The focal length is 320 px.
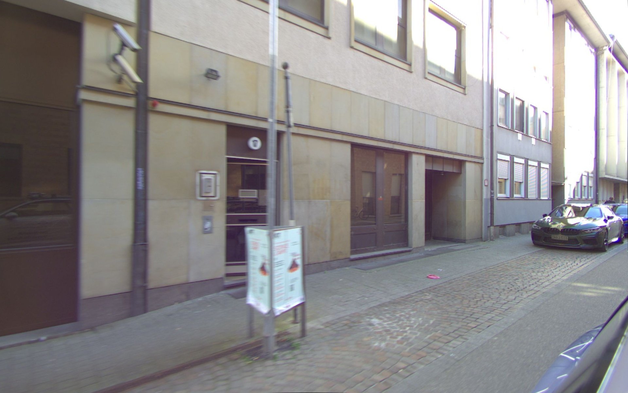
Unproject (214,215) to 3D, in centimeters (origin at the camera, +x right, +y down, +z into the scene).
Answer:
(-160, 36, 544)

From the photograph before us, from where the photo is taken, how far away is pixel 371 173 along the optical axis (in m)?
8.54

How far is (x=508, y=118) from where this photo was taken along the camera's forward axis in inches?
513

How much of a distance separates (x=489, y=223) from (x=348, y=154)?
7317mm

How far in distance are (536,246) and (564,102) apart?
11.7 meters

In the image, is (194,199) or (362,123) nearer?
(194,199)

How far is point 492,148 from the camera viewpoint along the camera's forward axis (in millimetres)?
11831

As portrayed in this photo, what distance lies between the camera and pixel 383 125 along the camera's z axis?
26.7 feet

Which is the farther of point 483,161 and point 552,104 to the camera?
point 552,104

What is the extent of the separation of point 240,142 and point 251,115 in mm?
518

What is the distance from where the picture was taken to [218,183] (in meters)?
5.49

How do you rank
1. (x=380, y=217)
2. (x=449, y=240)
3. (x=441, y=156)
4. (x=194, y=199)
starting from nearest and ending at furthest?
(x=194, y=199) → (x=380, y=217) → (x=441, y=156) → (x=449, y=240)

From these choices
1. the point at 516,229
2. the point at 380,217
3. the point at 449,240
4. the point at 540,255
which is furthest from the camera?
the point at 516,229

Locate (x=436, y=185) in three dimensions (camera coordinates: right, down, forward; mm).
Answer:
(4533, -253, 11653)

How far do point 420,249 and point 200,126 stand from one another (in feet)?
21.9

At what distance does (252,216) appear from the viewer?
6.25 meters

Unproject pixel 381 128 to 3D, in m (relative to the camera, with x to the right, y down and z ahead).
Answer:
(1.79, -1.54, 8.08)

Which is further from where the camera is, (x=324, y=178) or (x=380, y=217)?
(x=380, y=217)

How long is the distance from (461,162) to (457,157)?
331 mm

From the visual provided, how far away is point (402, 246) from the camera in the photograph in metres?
8.77

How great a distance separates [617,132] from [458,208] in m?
22.7

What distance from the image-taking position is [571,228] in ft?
32.6

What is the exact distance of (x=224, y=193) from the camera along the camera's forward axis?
5.54 m
